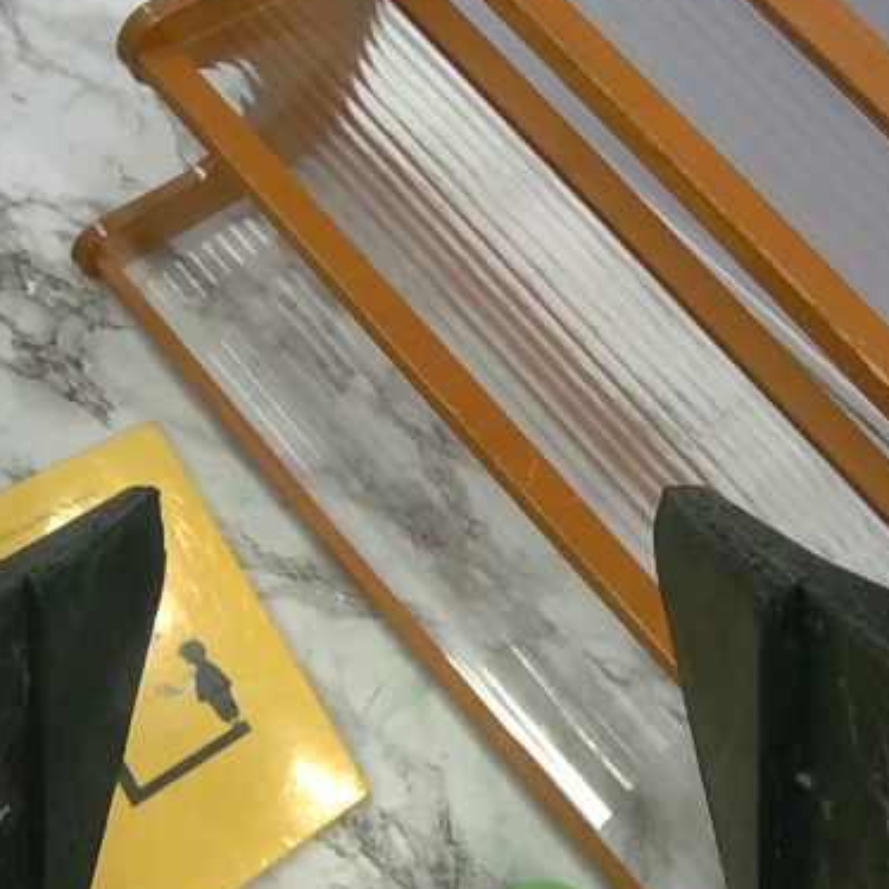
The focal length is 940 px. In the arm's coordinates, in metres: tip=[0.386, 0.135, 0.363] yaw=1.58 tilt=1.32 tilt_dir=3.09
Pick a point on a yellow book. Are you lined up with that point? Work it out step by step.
Yellow book: at (241, 768)
Going straight down, the gripper lands at: (262, 715)
Error right in the picture ≈ -0.008 m
Error up in the picture ≈ -0.024 m
Picture right, in the arm's axes = (cos(yaw), sin(yaw)) = (cos(1.58), sin(1.58)) = (-0.009, 1.000)
Picture up, in the arm's axes = (-sin(yaw), cos(yaw)) = (-1.000, -0.009)
Move = error right × picture right + error up × picture up = -0.008 × (-0.009, 1.000) + (-0.024) × (-1.000, -0.009) = (0.024, -0.008) m
Goal = tip + move = (0.386, 0.135) + (0.024, -0.008) = (0.410, 0.127) m
Distance to move = √(0.024² + (-0.008)²) = 0.025 m
Lined up (within 0.02 m)? 0.025 ≥ 0.02, so no
